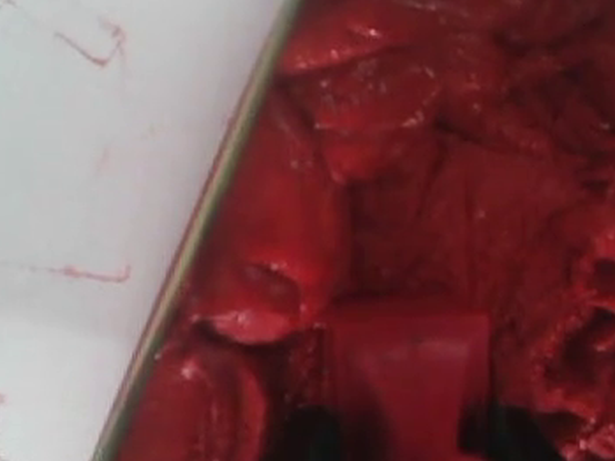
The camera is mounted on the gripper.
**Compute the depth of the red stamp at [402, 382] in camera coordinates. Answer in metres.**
0.107 m

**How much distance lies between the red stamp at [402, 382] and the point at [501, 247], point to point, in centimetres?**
3.5 cm

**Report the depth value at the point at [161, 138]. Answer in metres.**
0.131 m

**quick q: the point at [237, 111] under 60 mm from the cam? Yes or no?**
no

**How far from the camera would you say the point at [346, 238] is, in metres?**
0.129 m

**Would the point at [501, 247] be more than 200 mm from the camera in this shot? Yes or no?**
no

